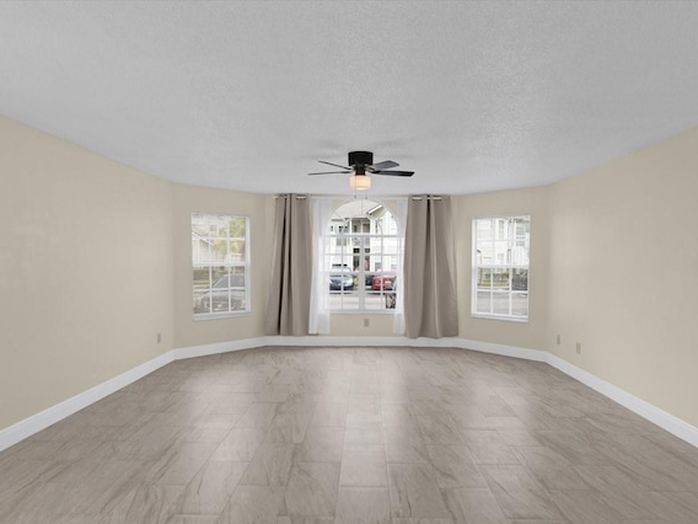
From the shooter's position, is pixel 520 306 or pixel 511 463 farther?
pixel 520 306

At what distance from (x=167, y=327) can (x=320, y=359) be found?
217cm

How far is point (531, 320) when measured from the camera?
5.91m

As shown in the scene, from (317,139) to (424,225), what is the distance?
3424 millimetres

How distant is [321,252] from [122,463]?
169 inches

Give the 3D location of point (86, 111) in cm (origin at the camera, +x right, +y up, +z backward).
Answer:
(-188, 108, -300)

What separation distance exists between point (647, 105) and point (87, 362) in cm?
521

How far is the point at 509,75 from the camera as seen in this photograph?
2.29 metres

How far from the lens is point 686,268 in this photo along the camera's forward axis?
329 centimetres

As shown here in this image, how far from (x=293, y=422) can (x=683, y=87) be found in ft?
12.2

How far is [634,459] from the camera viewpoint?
295cm

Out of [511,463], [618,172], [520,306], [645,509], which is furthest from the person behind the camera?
[520,306]

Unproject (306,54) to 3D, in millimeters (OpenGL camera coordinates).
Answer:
(-213, 1050, -2090)

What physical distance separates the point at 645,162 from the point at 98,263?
5465 mm

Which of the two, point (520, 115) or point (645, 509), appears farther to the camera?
point (520, 115)

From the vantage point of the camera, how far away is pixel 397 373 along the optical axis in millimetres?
5244

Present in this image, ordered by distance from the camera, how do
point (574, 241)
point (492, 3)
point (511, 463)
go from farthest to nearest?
point (574, 241), point (511, 463), point (492, 3)

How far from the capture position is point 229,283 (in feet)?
21.6

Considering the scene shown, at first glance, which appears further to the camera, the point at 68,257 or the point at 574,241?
the point at 574,241

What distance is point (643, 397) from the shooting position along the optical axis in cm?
377

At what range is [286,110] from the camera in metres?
2.87

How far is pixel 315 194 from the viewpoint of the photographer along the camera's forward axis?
22.0ft

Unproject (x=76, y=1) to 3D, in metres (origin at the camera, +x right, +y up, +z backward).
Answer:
(-1.11, 1.06, -1.70)
